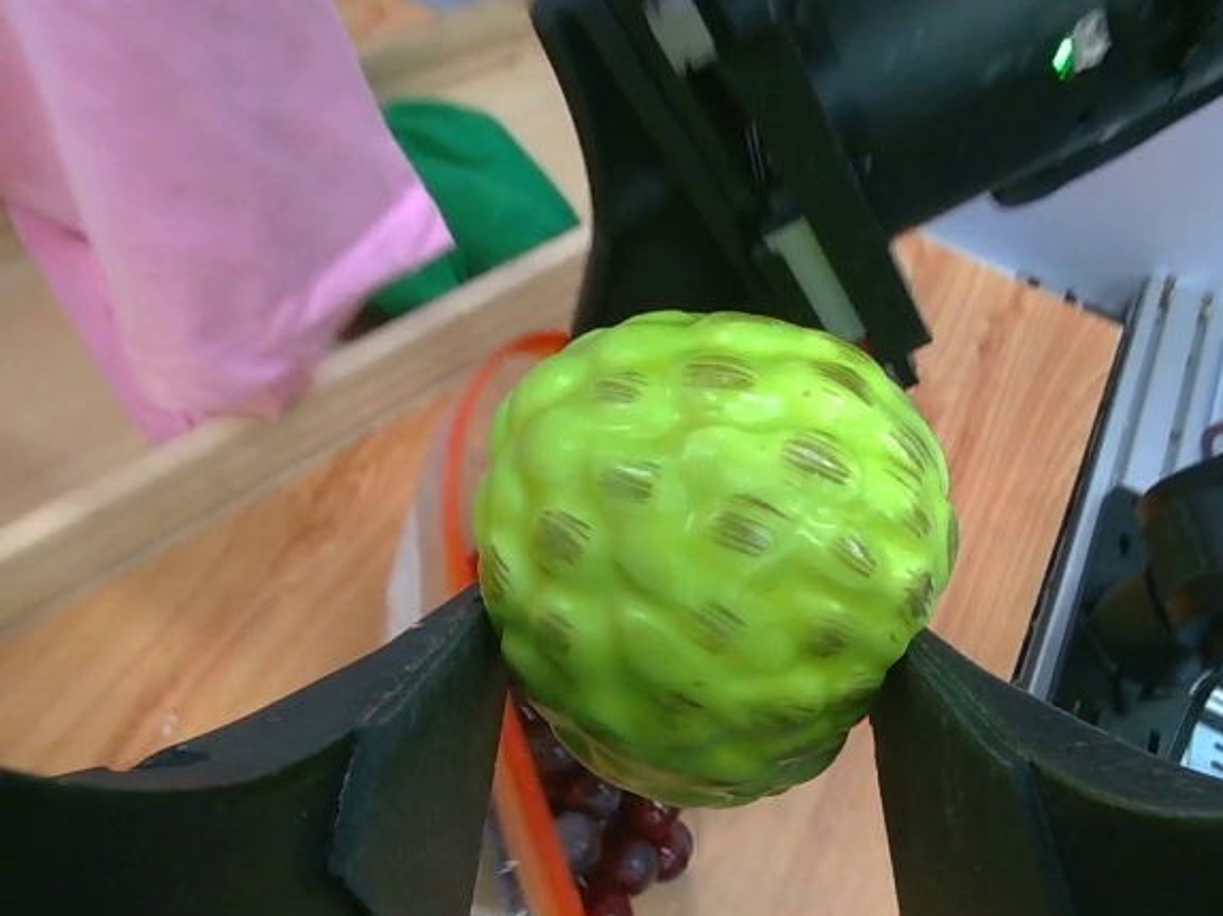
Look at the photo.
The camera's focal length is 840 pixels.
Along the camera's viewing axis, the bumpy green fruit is 106 mm out.
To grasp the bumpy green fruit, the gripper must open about 69 mm.
